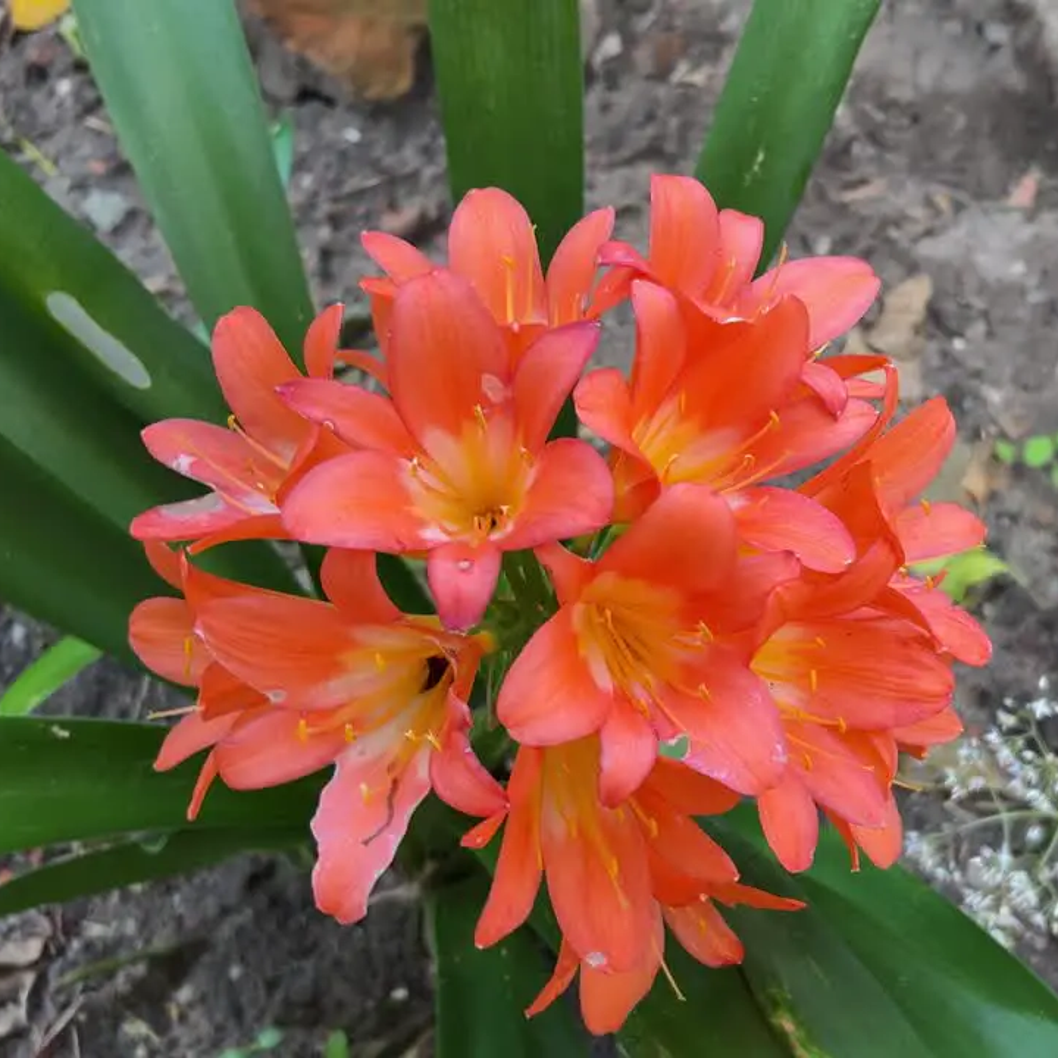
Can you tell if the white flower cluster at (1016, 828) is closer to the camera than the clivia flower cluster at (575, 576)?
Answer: No
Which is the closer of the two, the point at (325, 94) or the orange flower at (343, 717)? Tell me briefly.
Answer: The orange flower at (343, 717), it seems.
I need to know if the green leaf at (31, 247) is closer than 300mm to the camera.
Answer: No
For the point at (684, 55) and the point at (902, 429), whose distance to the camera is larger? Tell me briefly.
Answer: The point at (684, 55), by depth.
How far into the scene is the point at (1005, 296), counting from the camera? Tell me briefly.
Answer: 737mm.
